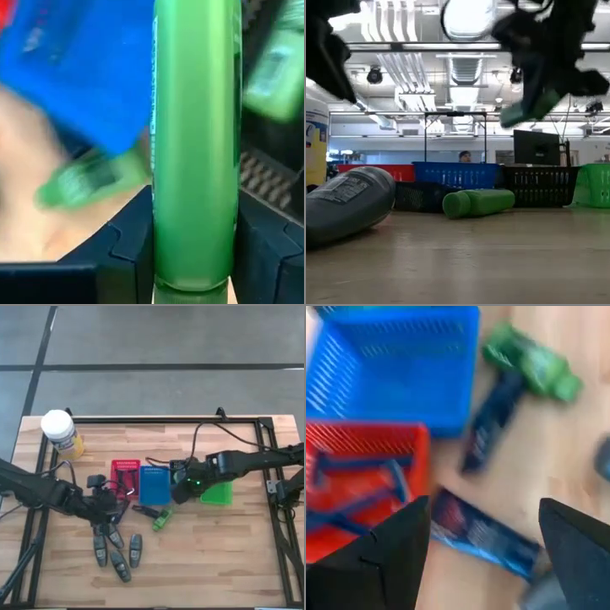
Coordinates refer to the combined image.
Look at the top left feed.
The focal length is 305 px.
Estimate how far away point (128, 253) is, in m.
0.062
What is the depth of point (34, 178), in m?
0.278
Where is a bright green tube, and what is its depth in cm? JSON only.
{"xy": [196, 123], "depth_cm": 8.3}
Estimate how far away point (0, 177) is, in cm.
29.0
